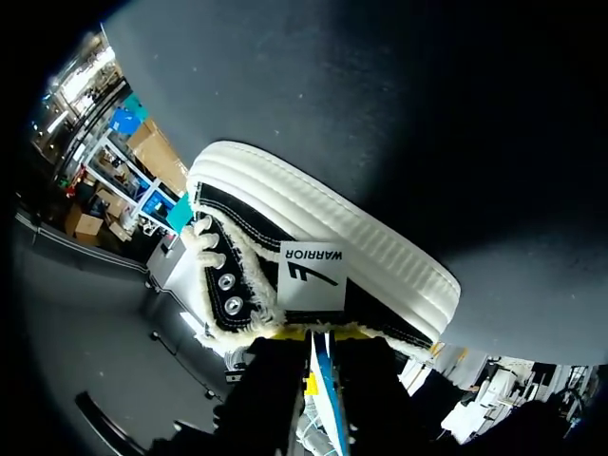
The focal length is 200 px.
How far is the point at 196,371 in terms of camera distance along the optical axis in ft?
8.03

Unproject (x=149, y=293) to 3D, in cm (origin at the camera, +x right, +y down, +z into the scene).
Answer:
(-291.5, 89.2, 249.2)

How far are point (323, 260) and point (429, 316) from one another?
67 millimetres

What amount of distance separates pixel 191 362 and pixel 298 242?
381.1 cm

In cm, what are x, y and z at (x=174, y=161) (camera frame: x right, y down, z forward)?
(-58.9, -33.1, 62.3)

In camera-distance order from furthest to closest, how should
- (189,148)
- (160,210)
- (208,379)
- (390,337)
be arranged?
(208,379) > (160,210) > (189,148) > (390,337)

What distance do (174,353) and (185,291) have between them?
120.0cm

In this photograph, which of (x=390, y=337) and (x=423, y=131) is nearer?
(x=423, y=131)

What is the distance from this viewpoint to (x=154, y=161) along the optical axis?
21.22 inches

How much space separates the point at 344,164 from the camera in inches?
3.20

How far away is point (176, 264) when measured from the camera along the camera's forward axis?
2793 millimetres

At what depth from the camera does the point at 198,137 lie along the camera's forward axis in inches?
6.61

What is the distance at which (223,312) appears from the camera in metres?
0.11

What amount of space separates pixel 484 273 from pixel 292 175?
0.381 feet

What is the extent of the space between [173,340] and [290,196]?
3808mm

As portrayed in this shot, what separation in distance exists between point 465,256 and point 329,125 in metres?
0.08

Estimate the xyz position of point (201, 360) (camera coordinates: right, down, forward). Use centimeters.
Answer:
(-195.4, 202.0, 254.5)

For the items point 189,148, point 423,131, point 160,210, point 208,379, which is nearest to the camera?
point 423,131

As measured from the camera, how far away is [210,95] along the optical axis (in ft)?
0.28

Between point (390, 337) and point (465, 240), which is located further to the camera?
point (390, 337)

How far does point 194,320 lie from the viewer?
2.69 m

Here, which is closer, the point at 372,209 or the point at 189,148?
the point at 372,209

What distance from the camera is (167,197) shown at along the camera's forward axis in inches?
88.28
